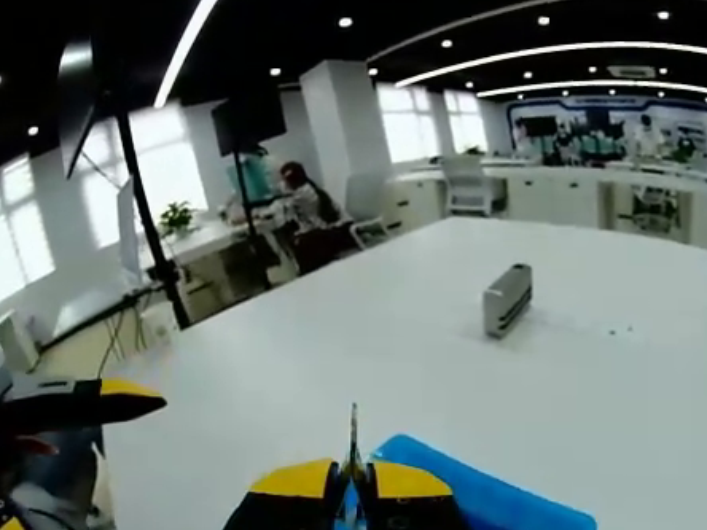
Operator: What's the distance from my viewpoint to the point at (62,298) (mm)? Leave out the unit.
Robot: 2823
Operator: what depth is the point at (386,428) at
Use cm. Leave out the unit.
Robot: 30
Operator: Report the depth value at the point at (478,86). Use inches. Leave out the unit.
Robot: 217
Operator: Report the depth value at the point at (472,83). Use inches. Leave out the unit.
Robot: 212
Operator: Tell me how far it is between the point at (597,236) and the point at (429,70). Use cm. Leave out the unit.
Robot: 493
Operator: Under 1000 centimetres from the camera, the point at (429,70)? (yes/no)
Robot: Yes
